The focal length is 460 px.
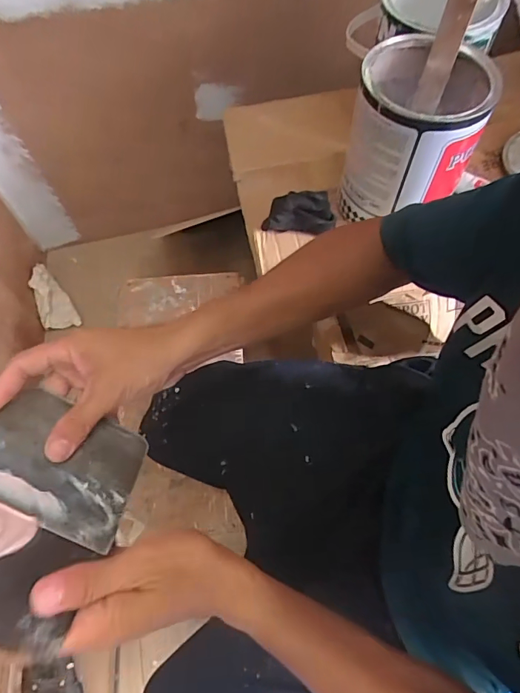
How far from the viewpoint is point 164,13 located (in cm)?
76.7

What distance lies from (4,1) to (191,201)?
547 millimetres

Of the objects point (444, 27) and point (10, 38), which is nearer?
point (444, 27)

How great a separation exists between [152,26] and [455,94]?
0.52 m

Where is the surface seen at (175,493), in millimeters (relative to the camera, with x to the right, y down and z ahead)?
(-128, 223, 694)

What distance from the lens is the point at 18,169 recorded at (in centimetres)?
101.1

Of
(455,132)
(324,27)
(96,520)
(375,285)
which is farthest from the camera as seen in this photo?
(324,27)

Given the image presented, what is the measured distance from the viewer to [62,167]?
41.31 inches

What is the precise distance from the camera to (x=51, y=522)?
306 mm

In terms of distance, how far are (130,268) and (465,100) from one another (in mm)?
907

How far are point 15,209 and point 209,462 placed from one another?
860mm

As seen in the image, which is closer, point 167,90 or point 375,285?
point 375,285

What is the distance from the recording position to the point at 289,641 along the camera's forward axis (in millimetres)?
311

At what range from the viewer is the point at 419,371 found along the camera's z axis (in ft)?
1.87

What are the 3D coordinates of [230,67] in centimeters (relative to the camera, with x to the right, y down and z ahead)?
(-5.9, -56.1, 91.9)

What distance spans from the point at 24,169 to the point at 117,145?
21.3cm

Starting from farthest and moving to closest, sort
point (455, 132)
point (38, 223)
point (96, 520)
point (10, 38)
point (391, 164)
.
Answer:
1. point (38, 223)
2. point (10, 38)
3. point (391, 164)
4. point (455, 132)
5. point (96, 520)

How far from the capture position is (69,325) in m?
1.12

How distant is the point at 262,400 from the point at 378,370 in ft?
0.50

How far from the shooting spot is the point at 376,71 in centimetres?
58.3

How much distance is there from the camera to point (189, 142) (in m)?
1.03

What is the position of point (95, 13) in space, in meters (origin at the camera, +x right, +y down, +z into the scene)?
(-0.271, -0.551, 0.758)

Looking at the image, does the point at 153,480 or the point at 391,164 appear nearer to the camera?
the point at 391,164
